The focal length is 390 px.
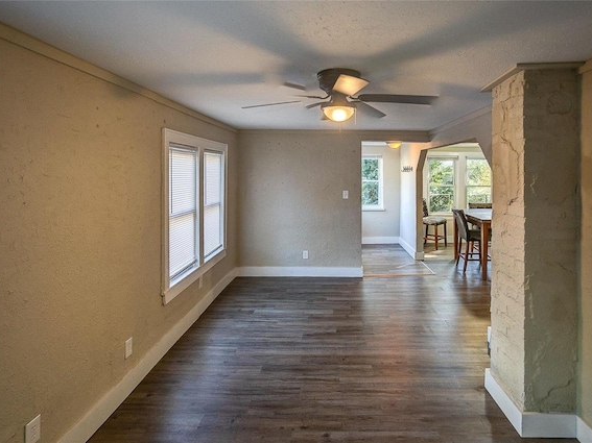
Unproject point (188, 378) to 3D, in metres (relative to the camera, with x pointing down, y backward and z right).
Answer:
(1.16, -2.87, -0.79)

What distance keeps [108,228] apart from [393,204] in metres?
7.32

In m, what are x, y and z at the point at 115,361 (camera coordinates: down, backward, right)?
(0.91, -2.54, -1.18)

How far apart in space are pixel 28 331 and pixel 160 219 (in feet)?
5.00

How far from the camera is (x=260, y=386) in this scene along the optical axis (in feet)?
9.11

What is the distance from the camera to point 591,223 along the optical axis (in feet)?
6.91

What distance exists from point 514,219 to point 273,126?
3562 millimetres

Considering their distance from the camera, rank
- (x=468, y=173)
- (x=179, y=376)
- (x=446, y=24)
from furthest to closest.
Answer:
(x=468, y=173) → (x=179, y=376) → (x=446, y=24)

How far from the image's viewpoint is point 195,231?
13.6 feet

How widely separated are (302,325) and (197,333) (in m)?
1.02

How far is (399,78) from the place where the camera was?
8.43 ft

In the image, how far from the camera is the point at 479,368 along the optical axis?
3.05 metres

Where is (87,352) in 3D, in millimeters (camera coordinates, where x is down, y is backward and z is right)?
(757, -2234, -1202)

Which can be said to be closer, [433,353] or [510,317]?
[510,317]

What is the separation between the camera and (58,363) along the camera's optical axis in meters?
2.00

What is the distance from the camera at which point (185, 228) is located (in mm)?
3884

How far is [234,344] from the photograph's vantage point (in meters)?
3.48

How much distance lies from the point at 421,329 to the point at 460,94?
7.15 feet

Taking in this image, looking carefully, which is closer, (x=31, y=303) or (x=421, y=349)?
(x=31, y=303)

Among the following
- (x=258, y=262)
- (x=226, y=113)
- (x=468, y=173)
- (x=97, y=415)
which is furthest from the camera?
(x=468, y=173)

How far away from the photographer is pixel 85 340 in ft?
7.25

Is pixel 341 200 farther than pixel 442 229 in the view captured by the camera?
No

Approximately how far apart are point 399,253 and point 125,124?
613 cm
